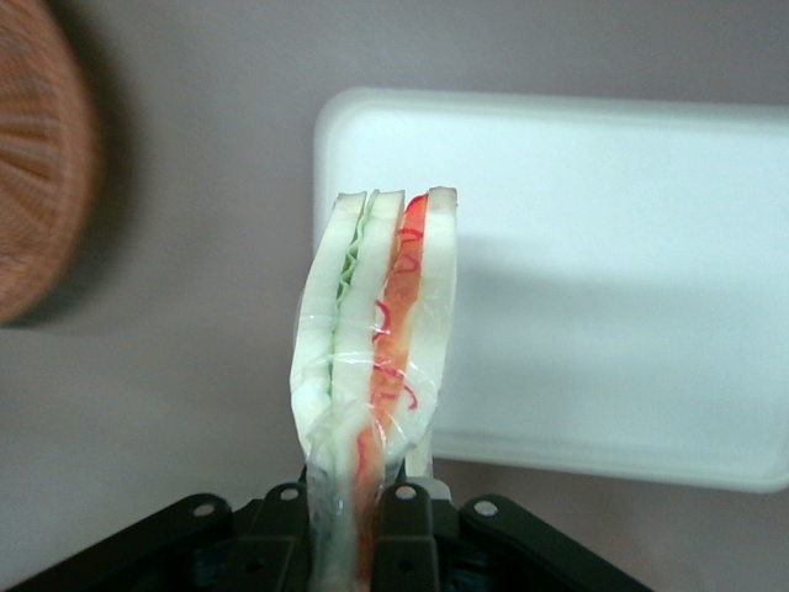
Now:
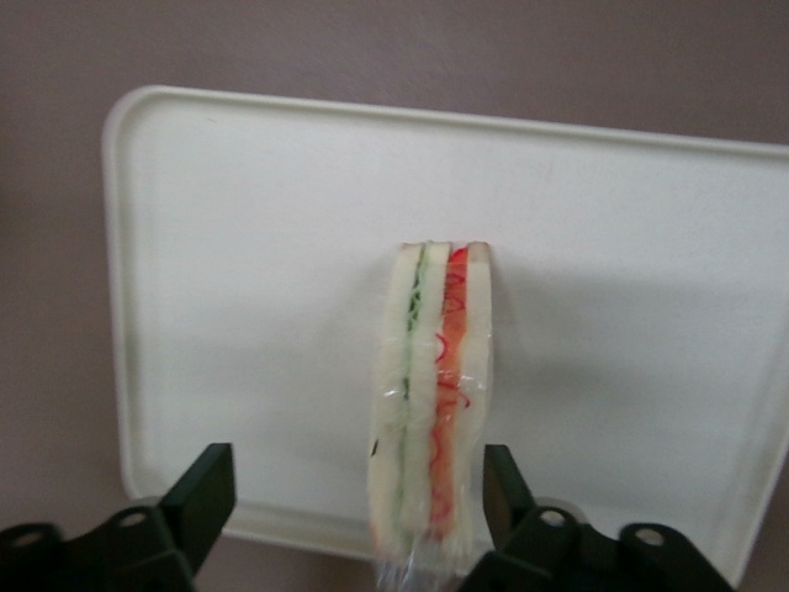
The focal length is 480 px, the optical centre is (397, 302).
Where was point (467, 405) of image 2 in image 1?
moved
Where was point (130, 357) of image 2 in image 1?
hidden
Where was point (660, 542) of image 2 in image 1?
on the gripper
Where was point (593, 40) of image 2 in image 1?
[708, 44]
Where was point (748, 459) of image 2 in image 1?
out of view
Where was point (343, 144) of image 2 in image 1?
[505, 134]
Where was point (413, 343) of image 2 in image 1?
moved
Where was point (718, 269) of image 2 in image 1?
out of view
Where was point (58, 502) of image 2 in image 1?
[247, 441]
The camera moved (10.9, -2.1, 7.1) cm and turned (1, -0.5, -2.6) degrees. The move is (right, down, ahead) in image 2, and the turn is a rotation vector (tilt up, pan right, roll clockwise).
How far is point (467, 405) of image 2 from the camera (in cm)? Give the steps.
Same point in image 1: it moved, so can't triangulate
Depth ≈ 20.1 cm
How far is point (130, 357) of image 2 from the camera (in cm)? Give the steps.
Same point in image 1: hidden, so can't triangulate
Depth ≈ 29.7 cm
